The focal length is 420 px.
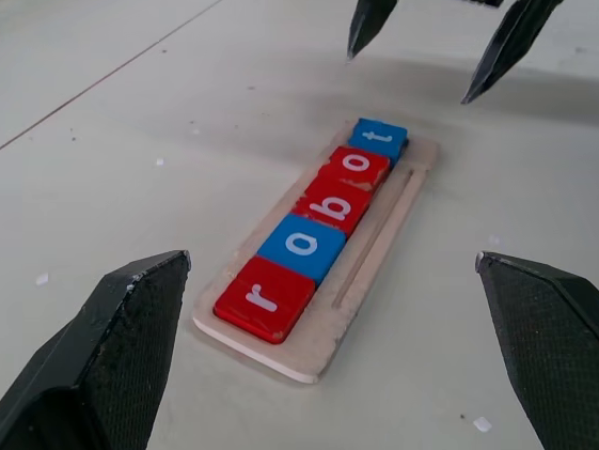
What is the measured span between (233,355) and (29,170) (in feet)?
0.548

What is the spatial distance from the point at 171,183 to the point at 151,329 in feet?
0.541

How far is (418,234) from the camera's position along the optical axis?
0.210 metres

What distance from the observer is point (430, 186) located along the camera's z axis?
23.8cm

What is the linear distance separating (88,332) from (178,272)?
34 millimetres

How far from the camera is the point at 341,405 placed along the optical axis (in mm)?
147

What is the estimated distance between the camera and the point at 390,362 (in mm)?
159

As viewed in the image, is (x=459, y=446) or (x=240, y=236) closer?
(x=459, y=446)

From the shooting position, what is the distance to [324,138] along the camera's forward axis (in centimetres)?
27.0

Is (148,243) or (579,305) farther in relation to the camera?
(148,243)

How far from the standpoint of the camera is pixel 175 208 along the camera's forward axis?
21.8 cm

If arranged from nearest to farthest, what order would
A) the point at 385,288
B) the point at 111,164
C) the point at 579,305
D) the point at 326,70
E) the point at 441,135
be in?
1. the point at 579,305
2. the point at 385,288
3. the point at 111,164
4. the point at 441,135
5. the point at 326,70

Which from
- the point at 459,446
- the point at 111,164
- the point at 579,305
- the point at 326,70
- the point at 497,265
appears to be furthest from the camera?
the point at 326,70

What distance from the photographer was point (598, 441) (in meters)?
0.063

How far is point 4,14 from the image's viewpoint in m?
0.387

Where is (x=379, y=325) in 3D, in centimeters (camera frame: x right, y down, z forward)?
(3.3, 4.1, 17.1)

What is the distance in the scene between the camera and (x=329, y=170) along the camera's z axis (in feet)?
0.741

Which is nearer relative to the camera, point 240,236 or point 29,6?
point 240,236

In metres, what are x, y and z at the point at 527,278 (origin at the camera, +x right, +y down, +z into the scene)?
(0.045, 0.011, 0.083)

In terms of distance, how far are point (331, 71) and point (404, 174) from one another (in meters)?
0.134

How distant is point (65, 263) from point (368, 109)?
212 mm

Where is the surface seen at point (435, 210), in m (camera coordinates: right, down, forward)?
(0.071, -0.008, 0.224)

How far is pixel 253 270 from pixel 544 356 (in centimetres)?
12.0
